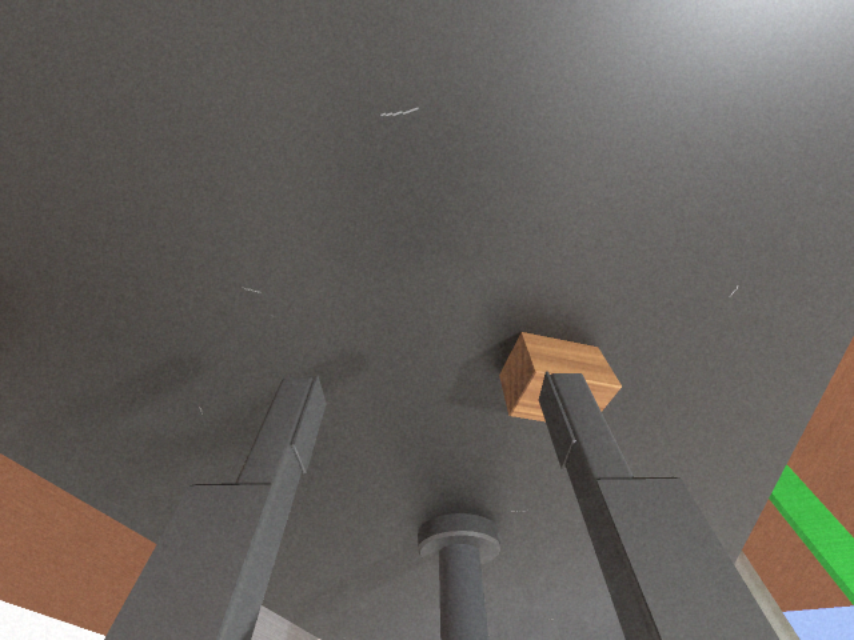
Report fingertip-to-block at (554, 359) range. Report lengths in centimetres.
Close to 10.8 cm.
Relative to the fingertips, is pixel (47, 52) or pixel (300, 531) nearer?
Nearer: pixel (47, 52)
My fingers vs pixel (445, 259): how far apart, left to right? Report lengths in centimetres.
Around 0.9 cm right.
Still short of pixel (445, 259) after the jaws advance 13 cm straight ahead? True or false?
False
